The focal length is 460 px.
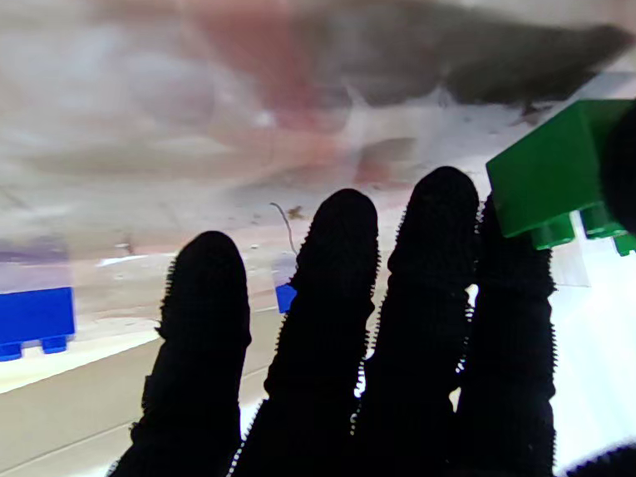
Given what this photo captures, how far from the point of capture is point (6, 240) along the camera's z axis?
0.130 meters

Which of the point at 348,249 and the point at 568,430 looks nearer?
the point at 348,249

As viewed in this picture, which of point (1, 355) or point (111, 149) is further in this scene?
point (1, 355)

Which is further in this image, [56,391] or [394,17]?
[56,391]

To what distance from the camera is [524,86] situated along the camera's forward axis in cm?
9.0

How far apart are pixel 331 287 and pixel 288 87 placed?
0.157 feet

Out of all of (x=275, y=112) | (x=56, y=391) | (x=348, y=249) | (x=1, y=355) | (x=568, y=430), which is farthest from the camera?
(x=568, y=430)

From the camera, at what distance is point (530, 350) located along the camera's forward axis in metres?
0.104

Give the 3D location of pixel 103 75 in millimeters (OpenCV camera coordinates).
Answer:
(-30, -23, 70)

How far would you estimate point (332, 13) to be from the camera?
63mm

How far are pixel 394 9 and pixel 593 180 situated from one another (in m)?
0.050

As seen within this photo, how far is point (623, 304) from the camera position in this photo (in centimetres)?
70.2

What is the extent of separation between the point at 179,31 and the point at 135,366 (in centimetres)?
42.0

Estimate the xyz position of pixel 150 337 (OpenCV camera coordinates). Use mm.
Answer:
(-150, 91, 437)

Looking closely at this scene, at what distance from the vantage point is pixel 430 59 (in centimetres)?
7.6

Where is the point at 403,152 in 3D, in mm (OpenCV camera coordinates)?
(22, -22, 114)

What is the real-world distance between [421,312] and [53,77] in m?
0.081

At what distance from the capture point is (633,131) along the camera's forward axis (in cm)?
7.1

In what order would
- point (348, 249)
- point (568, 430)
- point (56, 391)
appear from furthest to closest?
point (568, 430) > point (56, 391) > point (348, 249)

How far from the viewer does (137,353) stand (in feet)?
1.425

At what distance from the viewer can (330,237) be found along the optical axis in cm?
10.8

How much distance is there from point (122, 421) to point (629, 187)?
1.447 feet
